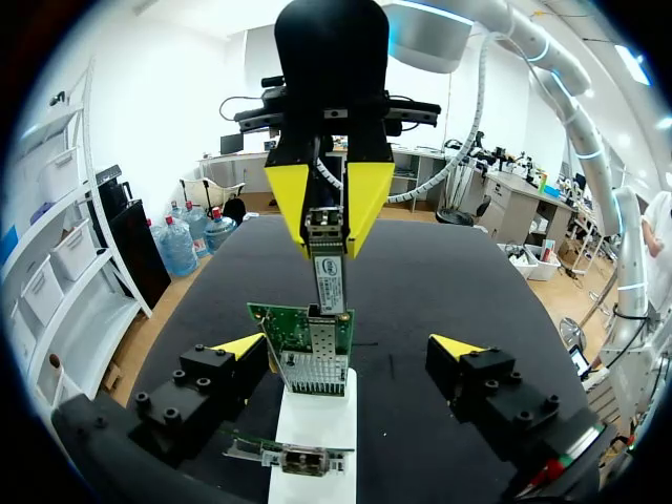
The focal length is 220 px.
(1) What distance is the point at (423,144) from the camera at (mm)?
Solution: about 2429 mm
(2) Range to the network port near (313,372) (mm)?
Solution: about 163 mm
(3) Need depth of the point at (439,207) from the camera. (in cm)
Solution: about 247.3 cm
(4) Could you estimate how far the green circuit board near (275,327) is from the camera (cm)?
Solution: about 13.4 cm
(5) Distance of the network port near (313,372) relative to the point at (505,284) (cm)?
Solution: about 41.3 cm
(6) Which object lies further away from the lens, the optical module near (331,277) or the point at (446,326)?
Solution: the point at (446,326)
